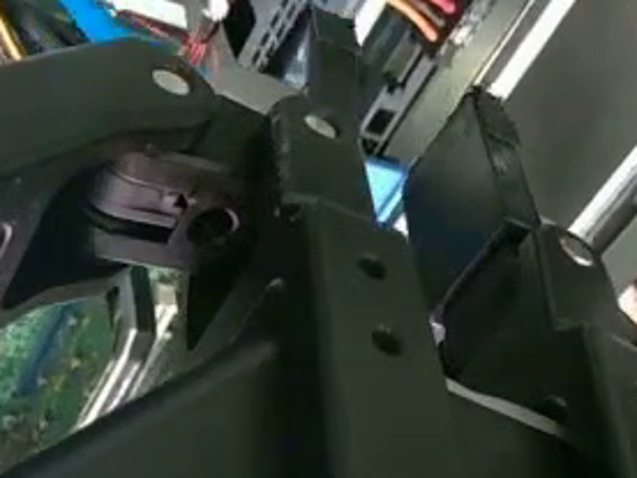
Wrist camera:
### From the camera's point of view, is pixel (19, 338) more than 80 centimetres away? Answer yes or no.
no

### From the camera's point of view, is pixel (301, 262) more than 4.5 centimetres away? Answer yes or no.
yes

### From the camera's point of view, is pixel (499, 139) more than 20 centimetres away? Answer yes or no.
no

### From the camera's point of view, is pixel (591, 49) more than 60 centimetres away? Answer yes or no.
no

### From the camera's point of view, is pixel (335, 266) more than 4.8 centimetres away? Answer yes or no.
yes

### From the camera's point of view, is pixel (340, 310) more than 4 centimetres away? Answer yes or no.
yes

